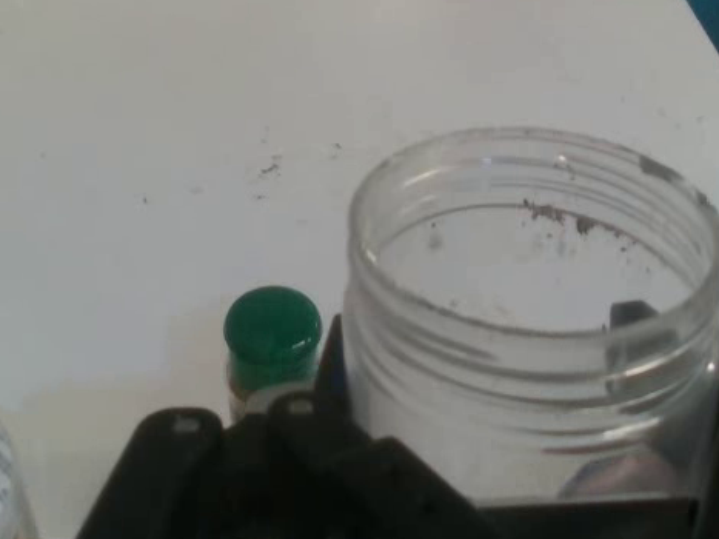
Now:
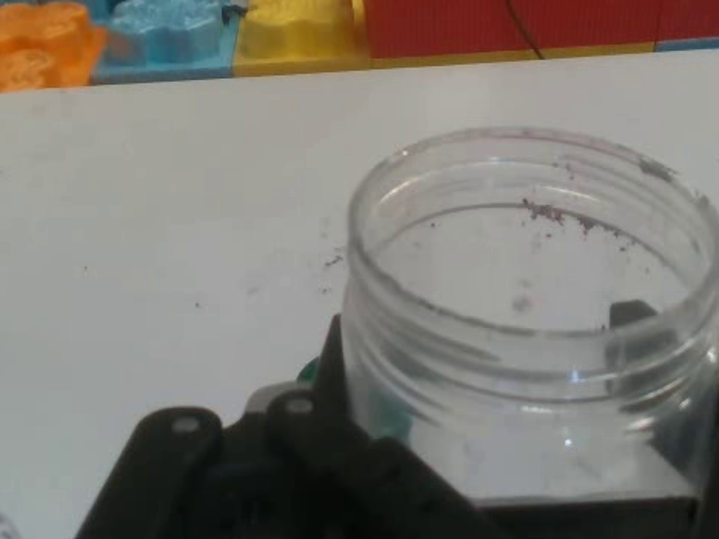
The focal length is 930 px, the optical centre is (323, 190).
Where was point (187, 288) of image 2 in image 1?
[136, 183]
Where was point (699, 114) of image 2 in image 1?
[615, 48]
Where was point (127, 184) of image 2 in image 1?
[83, 70]
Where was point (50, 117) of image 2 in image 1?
out of view
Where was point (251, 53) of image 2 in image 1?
out of view
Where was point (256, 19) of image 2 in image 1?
out of view
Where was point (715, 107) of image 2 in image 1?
[630, 41]
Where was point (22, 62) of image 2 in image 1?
out of view
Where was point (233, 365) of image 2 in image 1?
[175, 260]
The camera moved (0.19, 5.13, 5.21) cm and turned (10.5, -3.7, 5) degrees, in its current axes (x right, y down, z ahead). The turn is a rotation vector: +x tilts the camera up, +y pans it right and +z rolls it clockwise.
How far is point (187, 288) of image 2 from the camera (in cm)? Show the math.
Match in image 1: (136, 183)
Lens distortion: small
Without the rotation = (136, 183) rotated by (-10.5, 3.7, -5) degrees = (203, 368)
Shift in y = 368 − 288 = 80 px
Pixels from centre = 368 − 190 = 178 px
Depth = (focal length × move down − pixels from centre × move ahead) ÷ shift = (930 × 5.13 − 178 × 5.21) ÷ 80 = (4770.9 − 927.38) ÷ 80 = 3843.52 ÷ 80 = 48.0 cm
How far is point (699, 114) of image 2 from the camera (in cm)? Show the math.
Match in image 1: (615, 48)
Lens distortion: small
Without the rotation = (615, 48) rotated by (-10.5, 3.7, -5) degrees = (672, 190)
Shift in y = 190 − 114 = 76 px
Pixels from centre = 190 − 190 = 0 px
Depth = (focal length × move down − pixels from centre × move ahead) ÷ shift = (930 × 5.13 − 0 × 5.21) ÷ 76 = (4770.9 − 0) ÷ 76 = 4770.9 ÷ 76 = 62.8 cm
